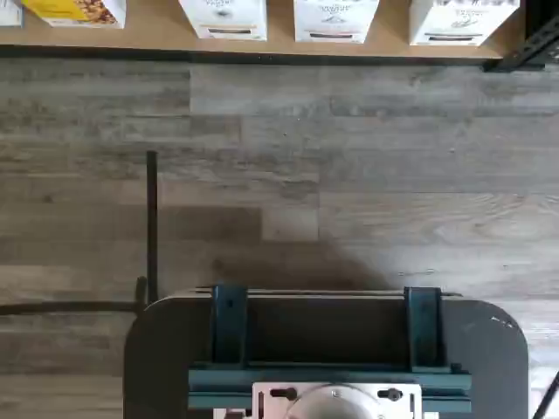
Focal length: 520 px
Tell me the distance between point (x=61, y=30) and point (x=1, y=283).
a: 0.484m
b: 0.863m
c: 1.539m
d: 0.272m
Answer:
a
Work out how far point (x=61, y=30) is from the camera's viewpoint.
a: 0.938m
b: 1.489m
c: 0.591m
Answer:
a
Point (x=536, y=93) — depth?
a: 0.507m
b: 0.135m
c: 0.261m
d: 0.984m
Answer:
d
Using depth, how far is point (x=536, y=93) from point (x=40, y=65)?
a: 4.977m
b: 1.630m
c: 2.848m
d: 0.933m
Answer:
d
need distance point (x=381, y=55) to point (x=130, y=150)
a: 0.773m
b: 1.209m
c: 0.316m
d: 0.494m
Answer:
d
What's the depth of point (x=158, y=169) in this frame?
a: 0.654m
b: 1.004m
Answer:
b
